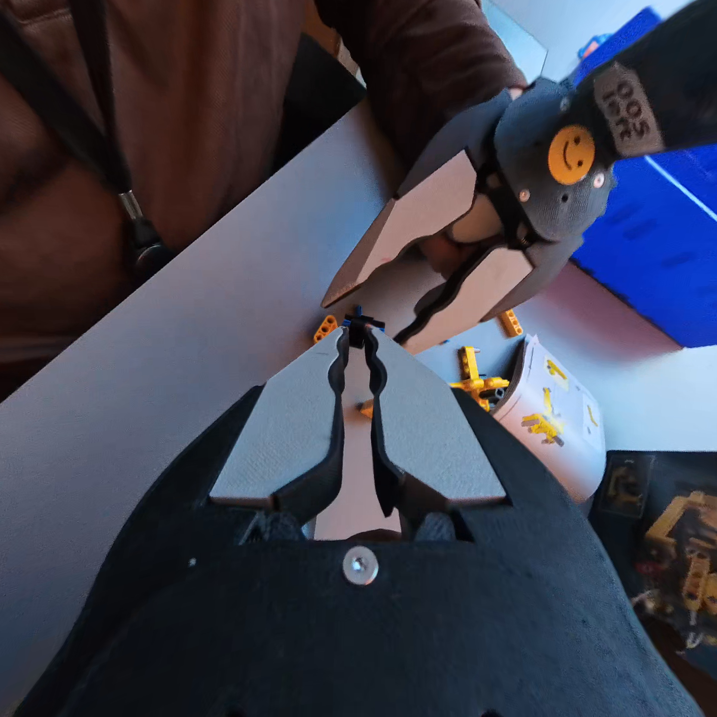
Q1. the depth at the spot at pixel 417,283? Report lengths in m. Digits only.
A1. 0.257

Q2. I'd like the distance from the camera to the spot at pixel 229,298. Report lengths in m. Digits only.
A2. 0.206

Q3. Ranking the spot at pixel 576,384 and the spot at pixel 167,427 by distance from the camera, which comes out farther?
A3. spot at pixel 576,384

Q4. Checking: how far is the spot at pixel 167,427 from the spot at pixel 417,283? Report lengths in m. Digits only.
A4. 0.210

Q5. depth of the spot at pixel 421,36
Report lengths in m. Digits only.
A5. 0.229

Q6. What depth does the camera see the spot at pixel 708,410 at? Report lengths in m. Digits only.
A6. 0.339

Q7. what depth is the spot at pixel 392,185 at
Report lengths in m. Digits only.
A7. 0.274

